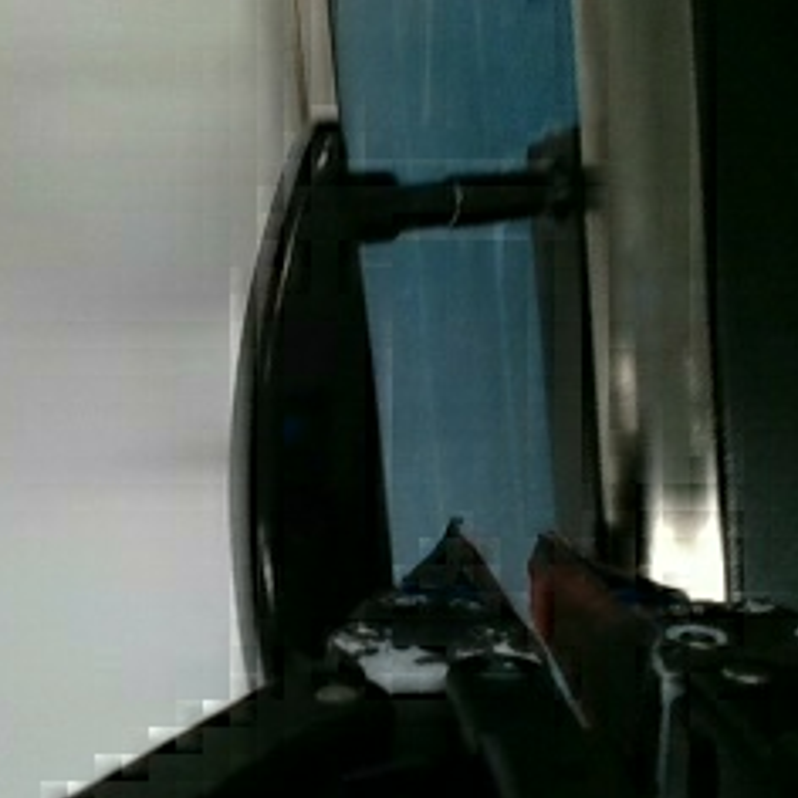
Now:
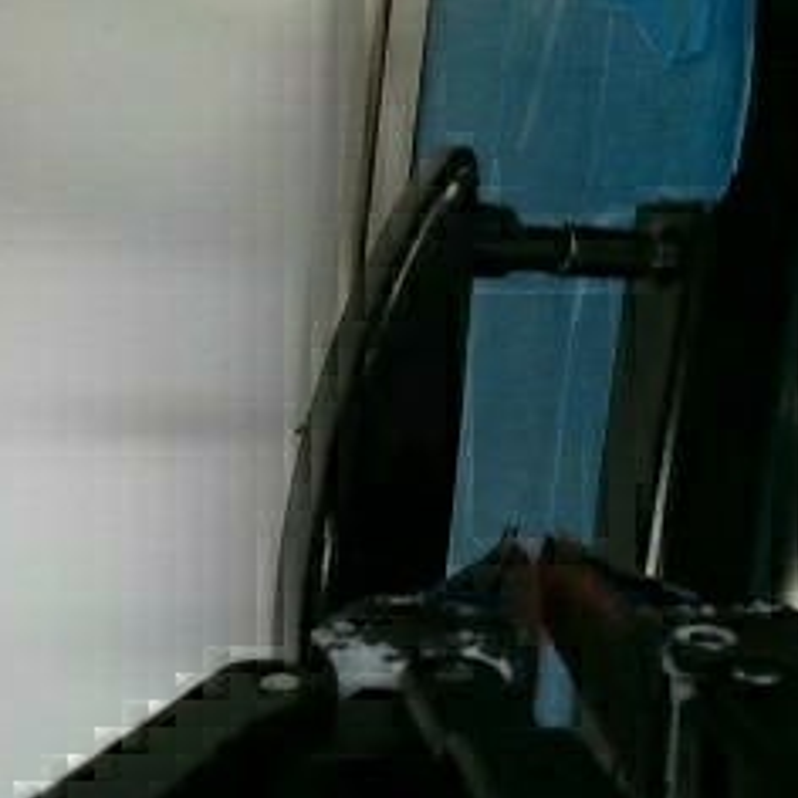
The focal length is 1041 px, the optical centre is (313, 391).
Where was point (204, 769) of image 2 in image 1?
on the gripper
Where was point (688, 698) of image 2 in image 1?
on the gripper
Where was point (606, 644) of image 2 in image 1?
on the gripper
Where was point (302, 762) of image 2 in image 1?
on the gripper
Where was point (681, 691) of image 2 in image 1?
on the gripper
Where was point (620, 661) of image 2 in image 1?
on the gripper
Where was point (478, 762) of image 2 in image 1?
on the gripper
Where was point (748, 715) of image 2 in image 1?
on the gripper
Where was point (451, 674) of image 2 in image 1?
on the gripper
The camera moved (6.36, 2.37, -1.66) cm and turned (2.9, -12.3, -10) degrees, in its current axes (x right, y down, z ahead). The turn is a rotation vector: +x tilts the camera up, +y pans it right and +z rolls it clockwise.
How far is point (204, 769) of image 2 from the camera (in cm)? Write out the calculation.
Match in image 1: it moves with the camera, so can't triangulate
Depth by eye ≈ 9.2 cm
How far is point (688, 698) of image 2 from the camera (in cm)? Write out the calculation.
Match in image 1: it moves with the camera, so can't triangulate
Depth by eye ≈ 12.5 cm
